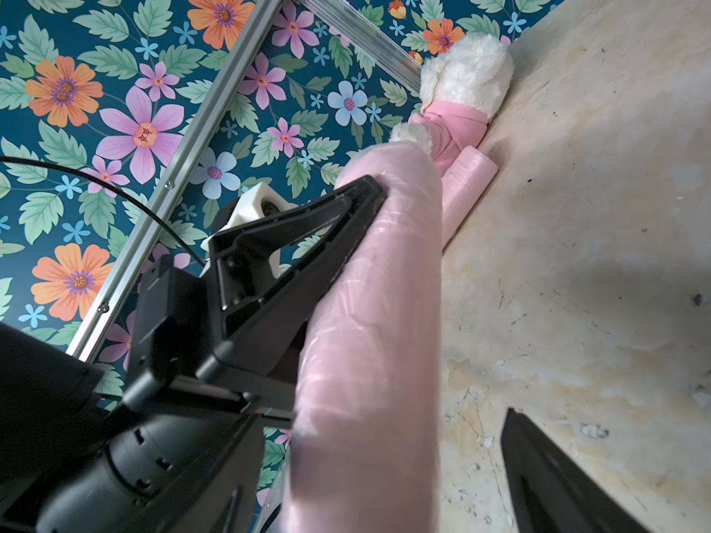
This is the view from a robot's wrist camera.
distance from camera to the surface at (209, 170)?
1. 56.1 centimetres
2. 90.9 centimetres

1.

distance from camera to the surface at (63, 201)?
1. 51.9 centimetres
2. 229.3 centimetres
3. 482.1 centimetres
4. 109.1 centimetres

1.

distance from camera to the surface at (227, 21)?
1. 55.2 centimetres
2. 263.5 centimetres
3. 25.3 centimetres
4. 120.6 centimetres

1.

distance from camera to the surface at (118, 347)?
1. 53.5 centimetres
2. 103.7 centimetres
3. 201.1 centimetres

1.

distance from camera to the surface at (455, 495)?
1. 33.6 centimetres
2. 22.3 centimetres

2.

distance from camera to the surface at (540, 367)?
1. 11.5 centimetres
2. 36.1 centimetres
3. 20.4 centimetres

3.

